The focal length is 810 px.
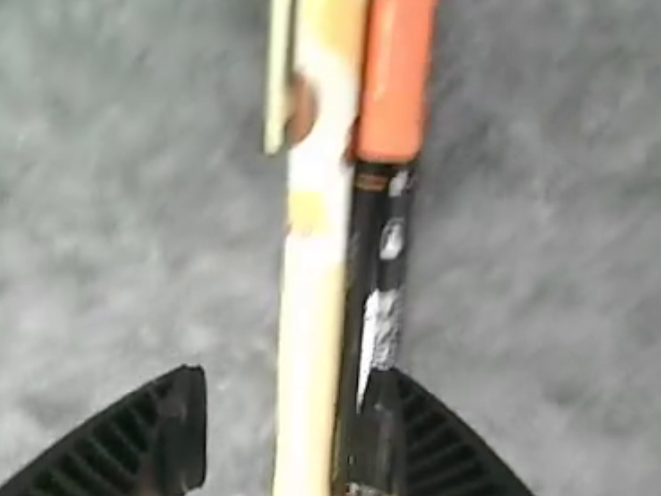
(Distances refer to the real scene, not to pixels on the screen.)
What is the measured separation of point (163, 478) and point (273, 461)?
0.06 metres

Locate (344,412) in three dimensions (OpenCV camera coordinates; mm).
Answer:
(3, 31, 154)

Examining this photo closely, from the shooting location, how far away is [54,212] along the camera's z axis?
0.483ft

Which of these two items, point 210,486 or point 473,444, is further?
point 210,486

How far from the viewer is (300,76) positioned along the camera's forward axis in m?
0.13

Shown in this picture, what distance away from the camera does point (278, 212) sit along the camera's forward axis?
14.8cm

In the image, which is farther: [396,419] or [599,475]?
[599,475]

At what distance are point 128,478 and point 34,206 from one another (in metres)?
0.06

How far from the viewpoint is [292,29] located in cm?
13.2

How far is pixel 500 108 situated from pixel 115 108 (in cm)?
6.6

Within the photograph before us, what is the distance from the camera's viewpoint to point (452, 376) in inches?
6.38

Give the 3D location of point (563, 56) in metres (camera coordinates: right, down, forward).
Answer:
(0.037, -0.031, 0.137)

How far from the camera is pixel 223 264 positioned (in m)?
0.15

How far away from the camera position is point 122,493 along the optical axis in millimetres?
103

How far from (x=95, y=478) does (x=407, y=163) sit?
0.237 ft

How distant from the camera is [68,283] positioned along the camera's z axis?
15.3cm

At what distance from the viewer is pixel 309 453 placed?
0.15 m

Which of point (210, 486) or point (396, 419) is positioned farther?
point (210, 486)

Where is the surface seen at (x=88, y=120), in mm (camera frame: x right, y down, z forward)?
(-43, -23, 140)
